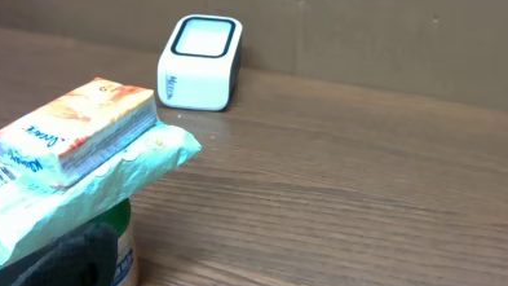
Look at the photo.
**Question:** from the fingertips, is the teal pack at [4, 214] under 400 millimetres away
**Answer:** Yes.

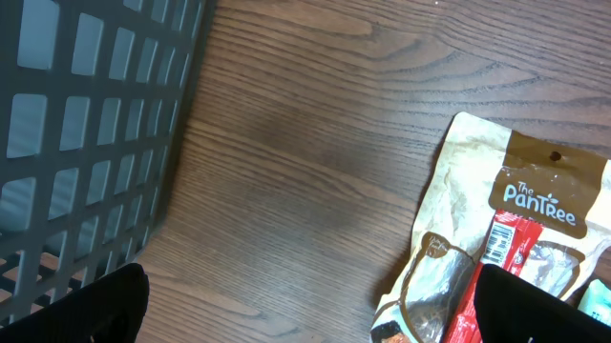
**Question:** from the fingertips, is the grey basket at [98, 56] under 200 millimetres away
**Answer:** Yes.

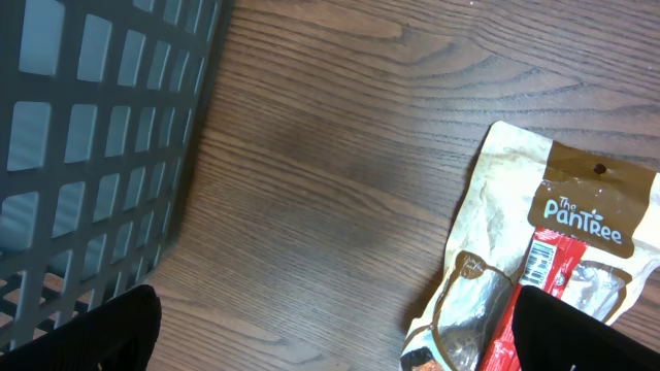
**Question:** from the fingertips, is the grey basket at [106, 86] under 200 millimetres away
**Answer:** Yes.

